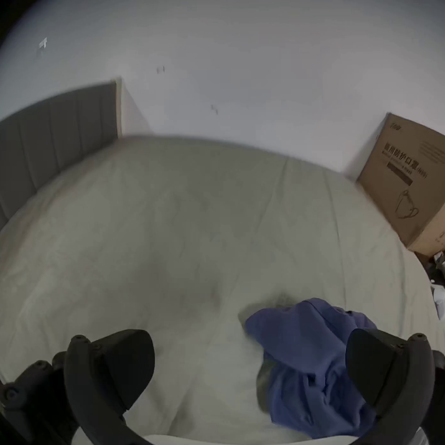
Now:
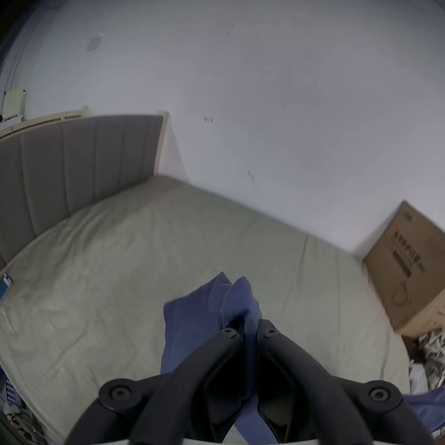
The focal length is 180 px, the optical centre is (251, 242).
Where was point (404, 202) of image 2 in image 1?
[389, 114]
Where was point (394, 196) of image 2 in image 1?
[376, 110]
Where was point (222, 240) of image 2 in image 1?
[187, 168]
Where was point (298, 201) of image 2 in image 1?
[270, 124]
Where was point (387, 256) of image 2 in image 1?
[381, 169]
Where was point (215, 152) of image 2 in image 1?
[173, 97]
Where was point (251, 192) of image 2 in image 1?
[218, 126]
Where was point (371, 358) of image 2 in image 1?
[386, 273]
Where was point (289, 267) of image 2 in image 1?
[267, 182]
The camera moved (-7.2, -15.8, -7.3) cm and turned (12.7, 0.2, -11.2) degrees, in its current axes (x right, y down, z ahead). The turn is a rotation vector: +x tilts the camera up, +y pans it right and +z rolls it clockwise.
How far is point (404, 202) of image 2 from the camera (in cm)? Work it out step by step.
Same point in image 1: (389, 114)
Lens distortion: too large to triangulate
Estimated depth ≈ 84.9 cm
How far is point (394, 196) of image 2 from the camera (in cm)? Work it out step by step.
Same point in image 1: (376, 110)
Lens distortion: too large to triangulate
Estimated depth ≈ 85.3 cm
